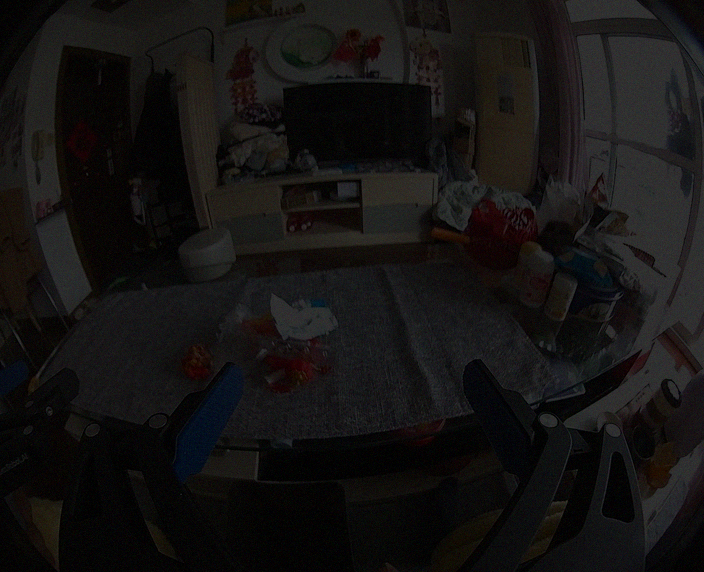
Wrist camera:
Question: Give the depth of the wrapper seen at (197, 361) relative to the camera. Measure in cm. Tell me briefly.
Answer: The depth of the wrapper seen at (197, 361) is 32.1 cm.

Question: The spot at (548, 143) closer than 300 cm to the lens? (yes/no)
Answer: yes

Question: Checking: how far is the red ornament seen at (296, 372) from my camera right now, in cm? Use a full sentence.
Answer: From where the picture was taken, the red ornament seen at (296, 372) is about 32.0 cm away.

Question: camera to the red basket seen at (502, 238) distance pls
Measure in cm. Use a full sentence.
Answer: The camera depth at the red basket seen at (502, 238) is 50.7 cm.

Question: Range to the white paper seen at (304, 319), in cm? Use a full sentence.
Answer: From the lens, the white paper seen at (304, 319) is about 39.2 cm away.

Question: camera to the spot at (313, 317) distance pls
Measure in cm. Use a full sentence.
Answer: From the viewpoint of this photo, the spot at (313, 317) is 41.2 cm away.

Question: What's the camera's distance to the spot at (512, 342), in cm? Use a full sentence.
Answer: The estimated depth of the spot at (512, 342) from the camera is 37.3 cm.

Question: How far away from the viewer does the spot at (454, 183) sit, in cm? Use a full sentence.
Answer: Measured from the camera, the spot at (454, 183) is 161.8 cm away.

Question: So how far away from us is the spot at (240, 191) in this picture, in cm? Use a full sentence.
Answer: In this image, the depth of the spot at (240, 191) is roughly 151.1 cm.

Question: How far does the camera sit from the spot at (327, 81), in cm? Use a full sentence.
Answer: Seen from the camera, the spot at (327, 81) lies at a depth of 158.1 cm.

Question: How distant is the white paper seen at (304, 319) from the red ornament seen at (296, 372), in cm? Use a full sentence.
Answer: The distance of the red ornament seen at (296, 372) from the white paper seen at (304, 319) is about 9.3 cm.

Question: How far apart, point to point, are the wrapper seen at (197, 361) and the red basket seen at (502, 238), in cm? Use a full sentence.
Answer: The distance separating the wrapper seen at (197, 361) and the red basket seen at (502, 238) is roughly 60.3 cm.

